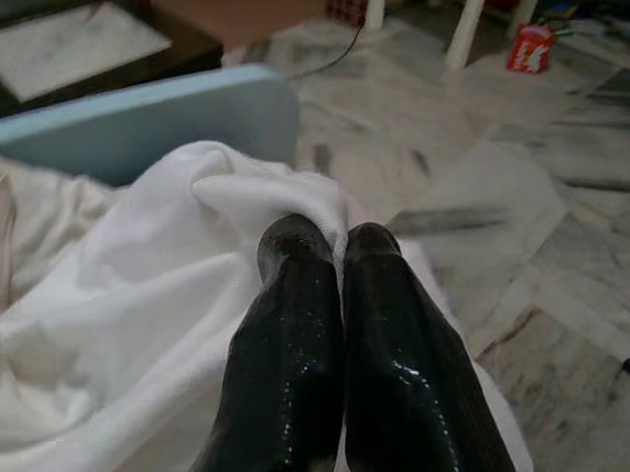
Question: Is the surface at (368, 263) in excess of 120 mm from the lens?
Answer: No.

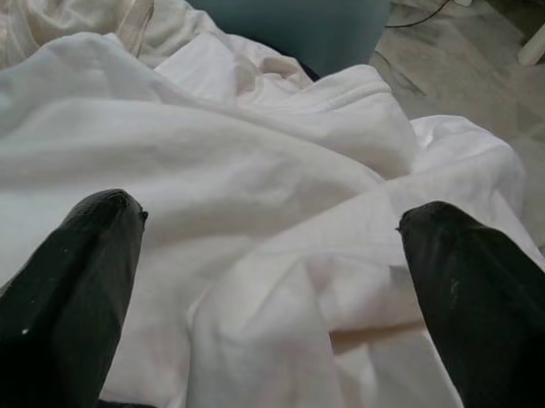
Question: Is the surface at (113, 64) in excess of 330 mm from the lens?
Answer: No.

